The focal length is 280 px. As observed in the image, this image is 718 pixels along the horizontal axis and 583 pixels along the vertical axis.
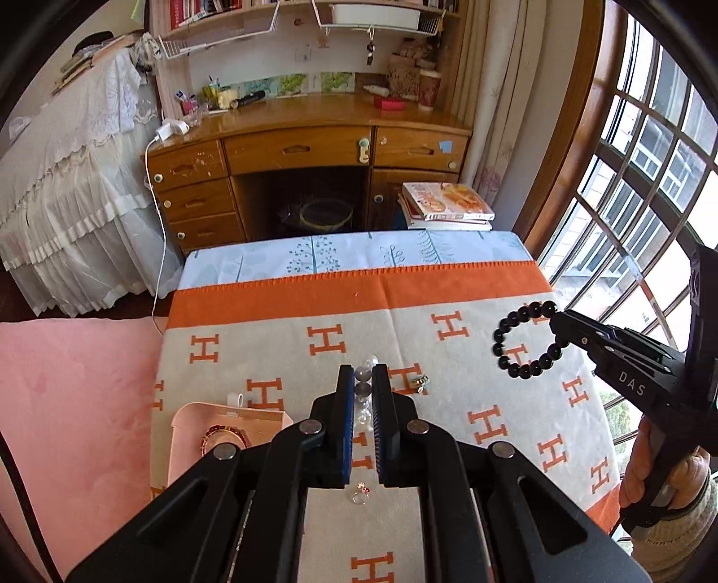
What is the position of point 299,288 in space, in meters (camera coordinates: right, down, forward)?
(-0.085, -0.023, 0.404)

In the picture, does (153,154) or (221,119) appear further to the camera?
(221,119)

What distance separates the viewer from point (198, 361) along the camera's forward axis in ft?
1.074

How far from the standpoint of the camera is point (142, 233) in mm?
845

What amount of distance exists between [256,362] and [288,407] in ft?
0.245

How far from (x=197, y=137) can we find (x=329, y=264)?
2.362 ft

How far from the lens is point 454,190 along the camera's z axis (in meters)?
0.780

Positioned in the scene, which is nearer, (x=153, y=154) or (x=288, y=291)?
(x=288, y=291)

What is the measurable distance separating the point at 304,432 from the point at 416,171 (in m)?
0.979

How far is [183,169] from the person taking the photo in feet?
2.436

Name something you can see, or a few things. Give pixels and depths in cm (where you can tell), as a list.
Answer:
- bangle [223, 438]
- ring [360, 492]
- blanket [449, 404]: 31.0 cm
- pink tray [189, 415]: 25.3 cm
- black bracelet [525, 341]

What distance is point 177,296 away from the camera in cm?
38.8

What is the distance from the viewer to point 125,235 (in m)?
0.791

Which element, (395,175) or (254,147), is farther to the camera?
(395,175)

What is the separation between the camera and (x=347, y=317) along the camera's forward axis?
1.240 ft

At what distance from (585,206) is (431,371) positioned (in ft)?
2.451

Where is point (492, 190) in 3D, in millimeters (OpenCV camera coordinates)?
(513, -431, 895)

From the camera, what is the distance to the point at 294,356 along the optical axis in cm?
34.2
